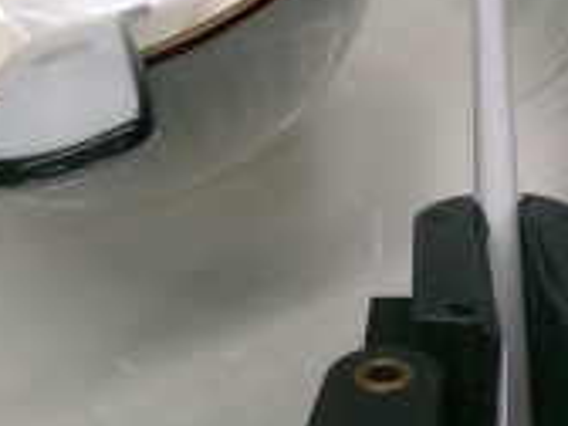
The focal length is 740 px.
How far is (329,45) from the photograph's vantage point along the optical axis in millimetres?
126

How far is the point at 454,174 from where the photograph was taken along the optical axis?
16.1 cm

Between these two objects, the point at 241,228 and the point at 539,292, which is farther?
the point at 241,228

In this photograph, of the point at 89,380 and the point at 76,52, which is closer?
the point at 76,52

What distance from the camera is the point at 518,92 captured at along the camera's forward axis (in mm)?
165

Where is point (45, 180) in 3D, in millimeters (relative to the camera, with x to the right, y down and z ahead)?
(-22, -3, 74)

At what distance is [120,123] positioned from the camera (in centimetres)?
7.5

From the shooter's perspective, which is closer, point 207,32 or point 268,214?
point 207,32

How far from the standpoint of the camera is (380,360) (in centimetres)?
7.3

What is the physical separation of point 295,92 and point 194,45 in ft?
0.092

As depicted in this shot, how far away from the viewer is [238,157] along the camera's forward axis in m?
0.132

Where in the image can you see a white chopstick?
(491, 65)

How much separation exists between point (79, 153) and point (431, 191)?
101 millimetres

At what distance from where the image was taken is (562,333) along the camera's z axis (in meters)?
0.074

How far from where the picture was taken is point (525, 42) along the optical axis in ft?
0.545

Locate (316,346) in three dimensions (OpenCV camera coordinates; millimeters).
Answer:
(7, 26, 147)

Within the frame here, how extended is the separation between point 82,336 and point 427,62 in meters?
0.099
